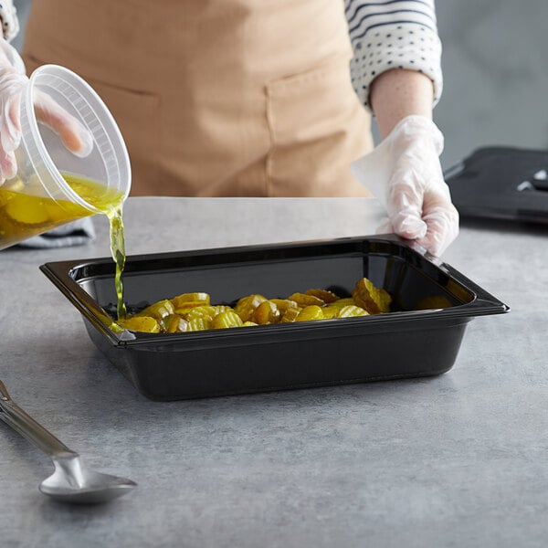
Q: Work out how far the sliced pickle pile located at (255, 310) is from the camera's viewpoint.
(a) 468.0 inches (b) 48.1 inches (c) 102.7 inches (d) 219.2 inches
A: b
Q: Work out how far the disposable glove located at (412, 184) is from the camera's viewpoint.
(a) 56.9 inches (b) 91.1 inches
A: a
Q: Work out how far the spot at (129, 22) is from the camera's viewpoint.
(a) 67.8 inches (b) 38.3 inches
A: a
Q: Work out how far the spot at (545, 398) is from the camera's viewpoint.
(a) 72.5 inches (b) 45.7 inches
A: b
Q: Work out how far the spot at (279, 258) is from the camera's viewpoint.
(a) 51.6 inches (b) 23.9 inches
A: a
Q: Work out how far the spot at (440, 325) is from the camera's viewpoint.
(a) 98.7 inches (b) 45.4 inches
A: b
